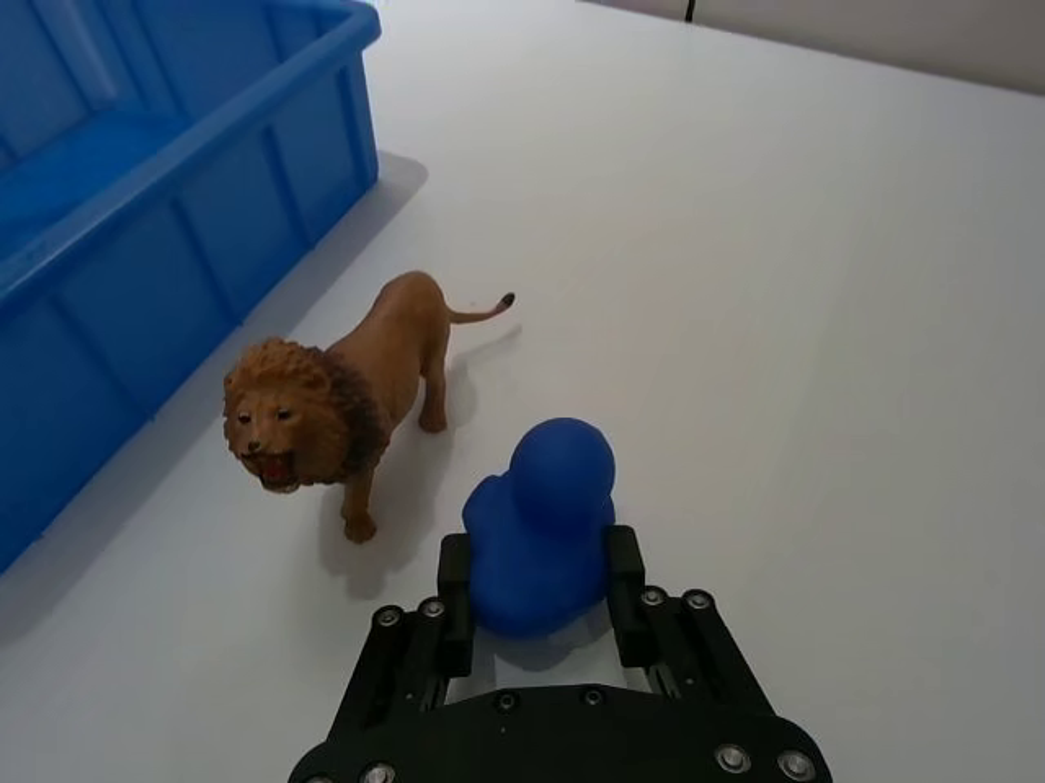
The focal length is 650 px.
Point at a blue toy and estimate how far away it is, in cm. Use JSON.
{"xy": [534, 521], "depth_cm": 15.8}
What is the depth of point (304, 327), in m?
0.241
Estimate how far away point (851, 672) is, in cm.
16.7
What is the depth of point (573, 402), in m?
0.222
